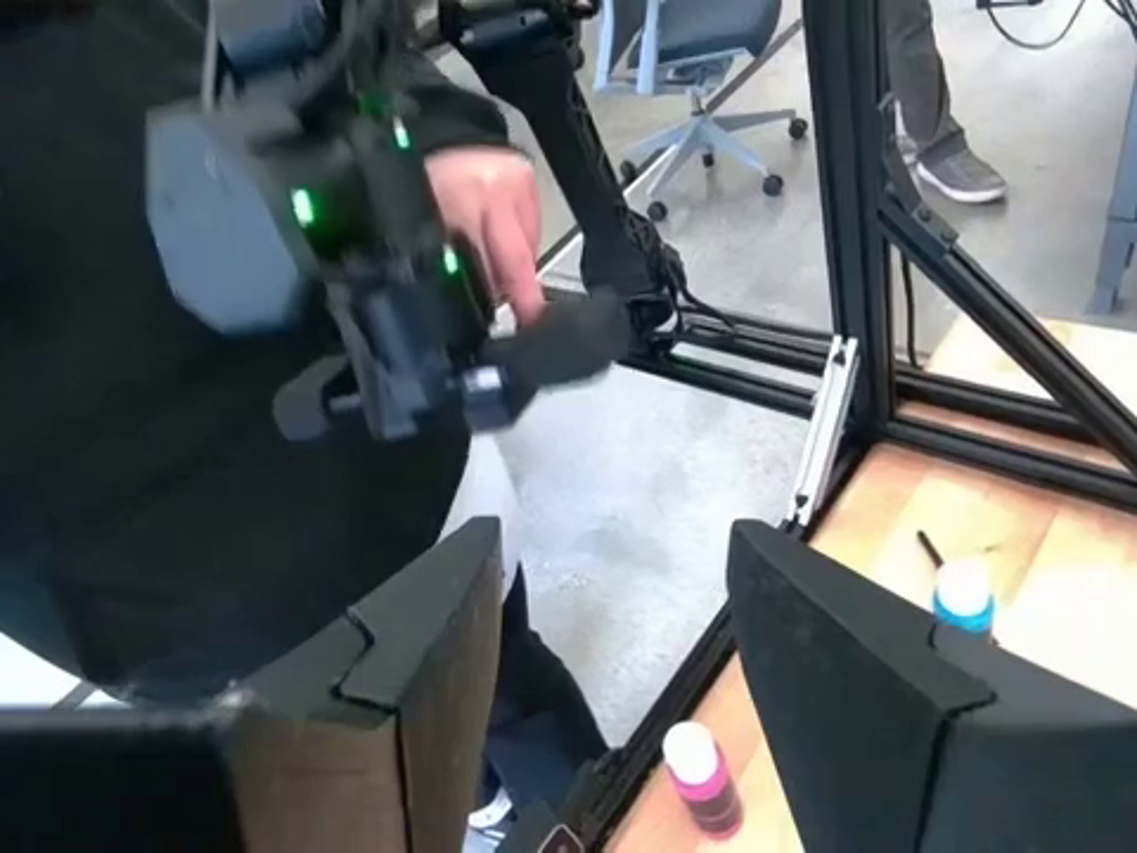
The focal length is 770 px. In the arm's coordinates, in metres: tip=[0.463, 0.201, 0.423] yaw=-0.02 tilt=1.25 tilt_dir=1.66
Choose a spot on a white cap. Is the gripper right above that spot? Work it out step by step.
White cap: pixel (688, 738)
Spot straight below the gripper: below the image
Error right in the image ≈ -0.040 m
Error up in the image ≈ 0.140 m
Image right, in the arm's axes = (cos(yaw), sin(yaw)) = (cos(-0.02), sin(-0.02)) = (1.000, -0.020)
Image up, in the arm's axes = (-sin(yaw), cos(yaw)) = (0.020, 1.000)
Move = error right × image right + error up × image up = -0.040 × (1.000, -0.020) + 0.140 × (0.020, 1.000) = (-0.037, 0.141) m
Target = tip + move = (0.463, 0.201) + (-0.037, 0.141) = (0.426, 0.342) m
Length of the move = √((-0.037)² + 0.141²) = 0.146 m
Lined up (within 0.02 m)? 0.146 ≥ 0.02, so no
